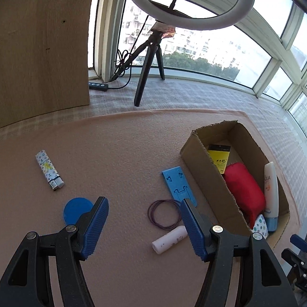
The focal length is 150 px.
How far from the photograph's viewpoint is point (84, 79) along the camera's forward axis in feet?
0.844

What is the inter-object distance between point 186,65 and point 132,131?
0.411 meters

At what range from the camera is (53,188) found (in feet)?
0.583

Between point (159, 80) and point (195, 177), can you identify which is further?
point (159, 80)

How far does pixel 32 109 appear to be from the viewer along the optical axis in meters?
0.237

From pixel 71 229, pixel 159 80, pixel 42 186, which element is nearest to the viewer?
pixel 71 229

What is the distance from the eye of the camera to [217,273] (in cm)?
4.1

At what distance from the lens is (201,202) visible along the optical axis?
0.765ft

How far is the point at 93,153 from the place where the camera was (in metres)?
0.237

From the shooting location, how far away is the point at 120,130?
281 mm

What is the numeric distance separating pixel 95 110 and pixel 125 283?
13.08 inches

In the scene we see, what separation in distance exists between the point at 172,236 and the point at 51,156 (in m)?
0.239

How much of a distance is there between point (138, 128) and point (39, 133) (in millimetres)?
213

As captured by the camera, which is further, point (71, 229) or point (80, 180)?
point (80, 180)

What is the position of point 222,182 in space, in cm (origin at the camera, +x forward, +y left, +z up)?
(19.1, -10.1, -4.0)

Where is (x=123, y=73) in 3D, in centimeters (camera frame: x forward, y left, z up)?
(36.8, 8.1, 23.2)

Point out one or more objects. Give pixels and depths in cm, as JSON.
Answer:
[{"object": "small bottle", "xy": [171, 239], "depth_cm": 17.1}, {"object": "blue lid", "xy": [77, 210], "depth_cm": 16.8}, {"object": "tripod", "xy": [148, 64], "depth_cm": 29.7}, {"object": "yellow card", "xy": [219, 159], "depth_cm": 25.8}, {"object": "lighter", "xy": [49, 170], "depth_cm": 18.9}, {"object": "blue stand", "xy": [179, 185], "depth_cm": 23.6}]

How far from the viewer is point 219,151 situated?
279 mm
